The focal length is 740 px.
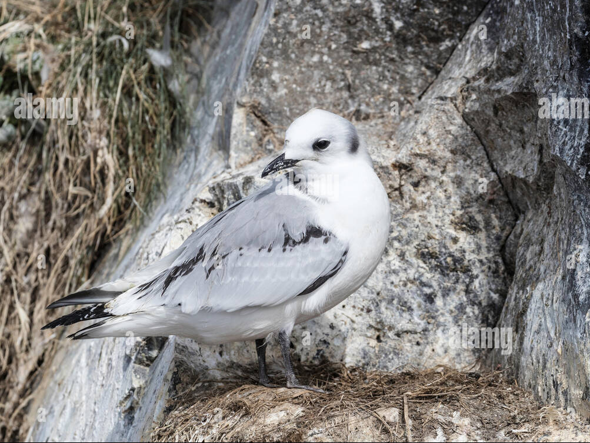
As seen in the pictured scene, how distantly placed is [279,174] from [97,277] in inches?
78.1

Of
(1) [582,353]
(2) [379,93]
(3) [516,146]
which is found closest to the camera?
(1) [582,353]

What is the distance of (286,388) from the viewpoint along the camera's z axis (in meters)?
3.43

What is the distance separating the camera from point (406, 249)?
386 centimetres

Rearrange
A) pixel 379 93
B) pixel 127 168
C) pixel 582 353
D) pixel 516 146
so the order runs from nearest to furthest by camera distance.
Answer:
pixel 582 353 < pixel 516 146 < pixel 379 93 < pixel 127 168

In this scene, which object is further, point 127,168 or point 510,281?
point 127,168

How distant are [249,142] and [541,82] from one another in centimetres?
177

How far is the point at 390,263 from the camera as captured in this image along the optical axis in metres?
3.86

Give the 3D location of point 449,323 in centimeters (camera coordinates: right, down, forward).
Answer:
(79, 52, 378)

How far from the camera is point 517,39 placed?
11.6 feet

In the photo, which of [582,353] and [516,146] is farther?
[516,146]

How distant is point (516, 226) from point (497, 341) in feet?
1.96

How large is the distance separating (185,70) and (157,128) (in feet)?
1.54

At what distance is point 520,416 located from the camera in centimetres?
299

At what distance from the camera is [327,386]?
139 inches

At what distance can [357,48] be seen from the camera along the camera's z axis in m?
4.34

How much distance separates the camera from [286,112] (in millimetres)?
4385

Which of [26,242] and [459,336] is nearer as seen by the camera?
[459,336]

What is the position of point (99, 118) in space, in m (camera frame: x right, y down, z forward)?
(-1.36, -0.71, 5.14)

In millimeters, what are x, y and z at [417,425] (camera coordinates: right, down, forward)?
(500, 828, 3013)

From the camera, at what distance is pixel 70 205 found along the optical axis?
5.39 meters

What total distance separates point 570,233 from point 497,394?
2.49ft

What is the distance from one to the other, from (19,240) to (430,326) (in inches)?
127
